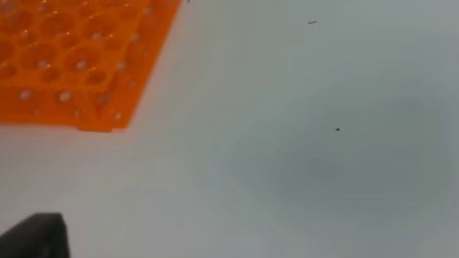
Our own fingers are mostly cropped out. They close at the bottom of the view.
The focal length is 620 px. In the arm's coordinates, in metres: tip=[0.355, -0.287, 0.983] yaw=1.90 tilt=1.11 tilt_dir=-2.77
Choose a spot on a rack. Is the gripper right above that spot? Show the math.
Rack: at (58, 44)
Spot straight below the gripper: below the picture
Gap right in the picture: about -0.198 m
Gap up in the picture: about 0.296 m
Picture right, in the arm's axes = (cos(yaw), sin(yaw)) = (cos(1.90), sin(1.90)) = (-0.323, 0.946)
Picture up, in the arm's axes = (-sin(yaw), cos(yaw)) = (-0.946, -0.323)
Move = gap right * picture right + gap up * picture up = -0.198 * (-0.323, 0.946) + 0.296 * (-0.946, -0.323) = (-0.216, -0.283) m
New position = tip + move = (0.355, -0.287) + (-0.216, -0.283) = (0.139, -0.570) m
Length of the move = sqrt((-0.216)^2 + (-0.283)^2) = 0.356 m
Lined up (within 0.02 m)? 0.356 >= 0.02, so no
